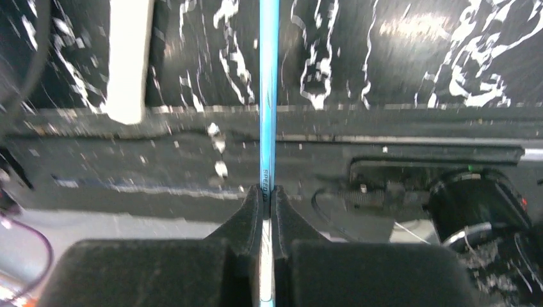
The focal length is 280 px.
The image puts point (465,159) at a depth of 23 cm.
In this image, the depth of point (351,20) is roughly 18 cm.
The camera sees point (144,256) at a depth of 3 cm.
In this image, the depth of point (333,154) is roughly 25 cm.
